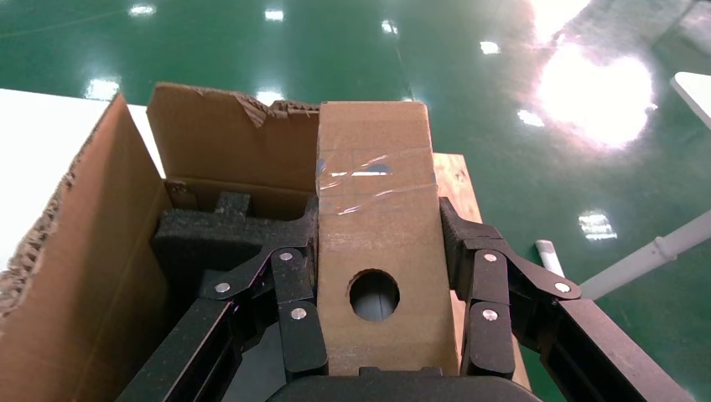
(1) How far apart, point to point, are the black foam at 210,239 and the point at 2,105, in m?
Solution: approximately 0.375 metres
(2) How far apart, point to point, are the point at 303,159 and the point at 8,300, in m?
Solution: approximately 0.311 metres
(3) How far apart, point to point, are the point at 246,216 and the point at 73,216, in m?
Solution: approximately 0.216 metres
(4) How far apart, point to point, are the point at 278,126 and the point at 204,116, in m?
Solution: approximately 0.083 metres
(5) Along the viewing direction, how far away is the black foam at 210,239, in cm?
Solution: approximately 46.1 centimetres
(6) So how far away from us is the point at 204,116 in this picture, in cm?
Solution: approximately 41.4 centimetres
